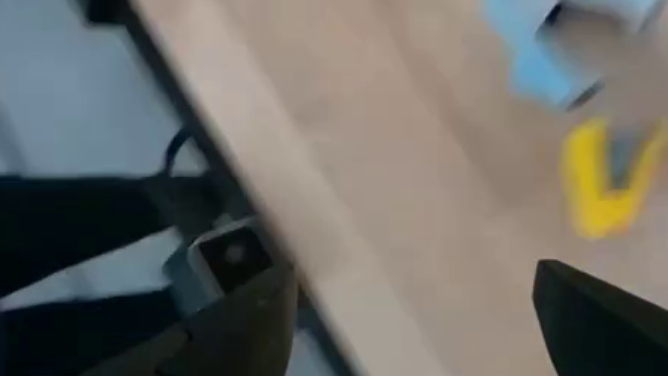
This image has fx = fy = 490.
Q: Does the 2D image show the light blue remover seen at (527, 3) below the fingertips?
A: no
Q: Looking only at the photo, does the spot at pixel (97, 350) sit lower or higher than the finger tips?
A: lower
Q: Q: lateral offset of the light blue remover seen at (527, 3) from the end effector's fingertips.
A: 4 cm to the right
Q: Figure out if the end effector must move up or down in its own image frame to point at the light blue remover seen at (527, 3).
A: up
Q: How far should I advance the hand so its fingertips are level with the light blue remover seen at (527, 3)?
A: 8 cm
